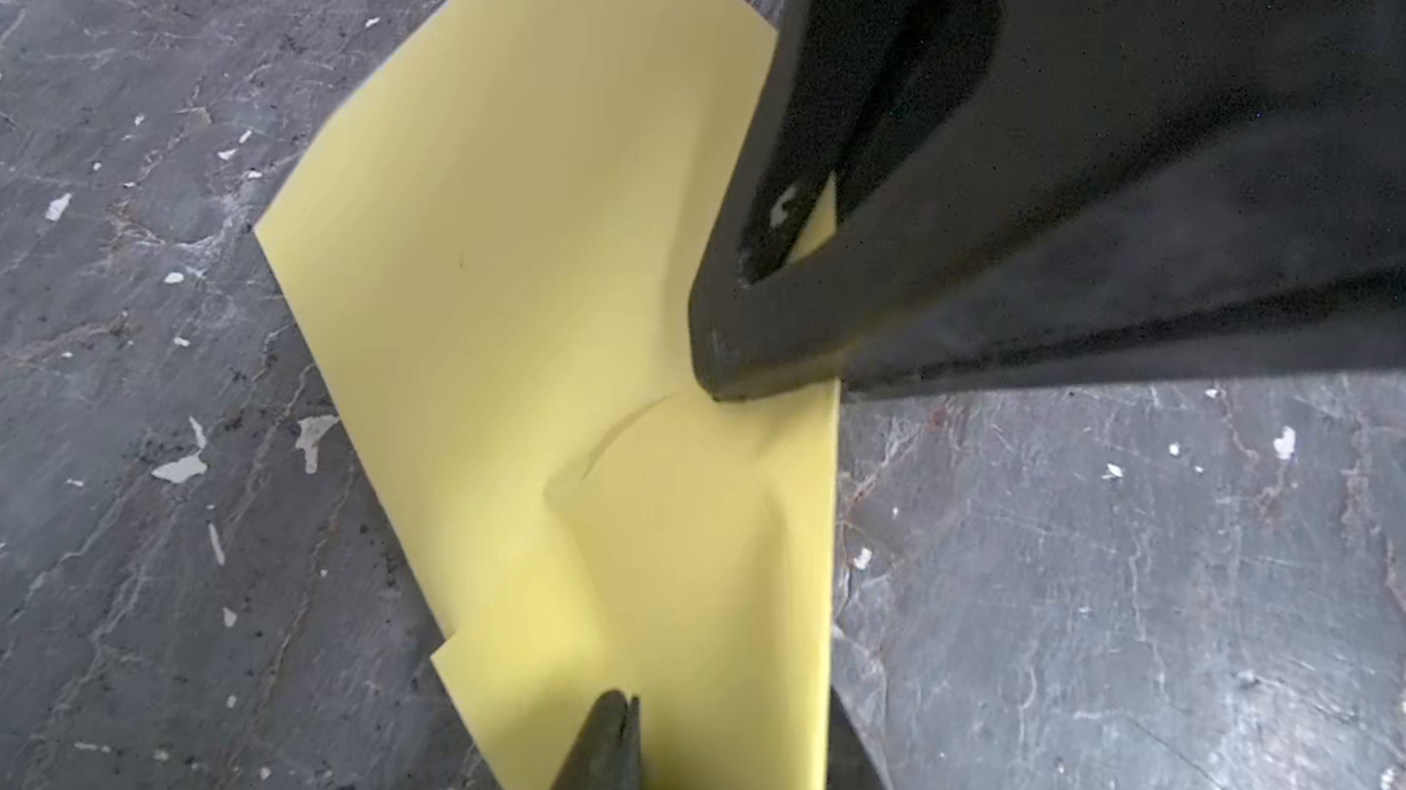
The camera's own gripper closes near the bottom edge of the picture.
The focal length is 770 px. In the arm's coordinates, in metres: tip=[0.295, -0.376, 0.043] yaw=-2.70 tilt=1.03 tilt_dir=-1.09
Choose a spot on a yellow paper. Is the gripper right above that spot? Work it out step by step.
Yellow paper: at (488, 220)
Going straight down, the gripper lands at: (706, 748)
Error right in the picture ≈ -0.041 m
Error up in the picture ≈ 0.084 m
Picture right, in the arm's axes = (cos(yaw), sin(yaw)) = (cos(-2.70), sin(-2.70)) = (-0.904, -0.427)
Picture up, in the arm's axes = (-sin(yaw), cos(yaw)) = (0.427, -0.904)
Move = error right · picture right + error up · picture up = -0.041 · (-0.904, -0.427) + 0.084 · (0.427, -0.904) = (0.073, -0.058) m
Target = tip + move = (0.295, -0.376) + (0.073, -0.058) = (0.368, -0.434) m
Length of the move = √(0.073² + (-0.058)²) = 0.093 m
Lined up (within 0.02 m)? 0.093 ≥ 0.02, so no
